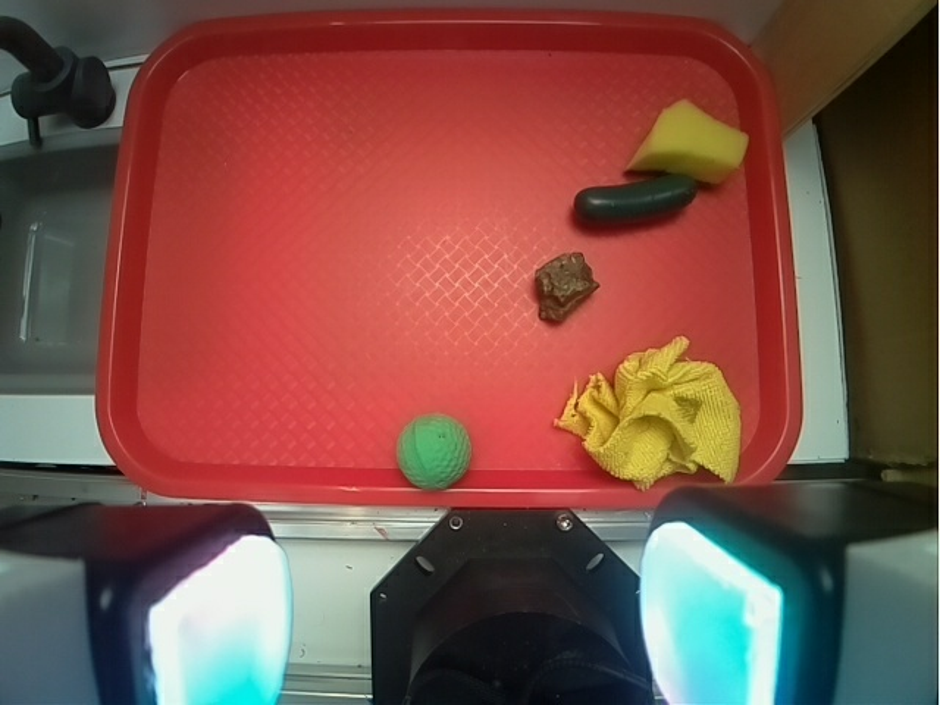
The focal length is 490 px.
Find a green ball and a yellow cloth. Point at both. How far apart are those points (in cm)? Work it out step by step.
Green ball: pixel (435, 450), depth ≈ 25.3 cm
Yellow cloth: pixel (657, 416), depth ≈ 25.4 cm
Gap across the image ≈ 11.9 cm
Depth gap = 25.4 - 25.3 = 0.1 cm
Straight-line distance = sqrt(gap across the image^2 + depth gap^2) = sqrt(11.9^2 + 0.1^2) = 11.9 cm
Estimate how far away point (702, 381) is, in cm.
26.3
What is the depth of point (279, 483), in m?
0.28
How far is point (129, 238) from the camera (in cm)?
29.7
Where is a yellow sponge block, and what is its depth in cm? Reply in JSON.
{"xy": [688, 141], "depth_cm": 26.6}
